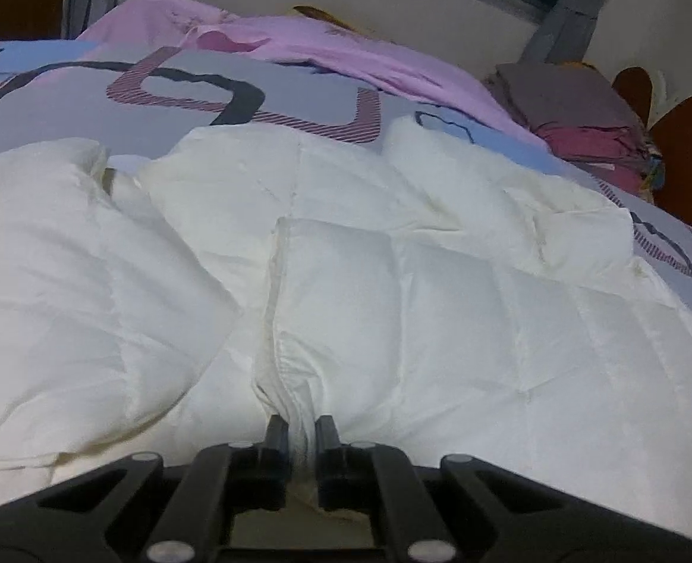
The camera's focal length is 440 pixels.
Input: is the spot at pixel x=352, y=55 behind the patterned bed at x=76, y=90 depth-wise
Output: yes
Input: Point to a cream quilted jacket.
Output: x=373, y=299
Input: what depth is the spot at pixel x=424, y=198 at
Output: about 267 mm
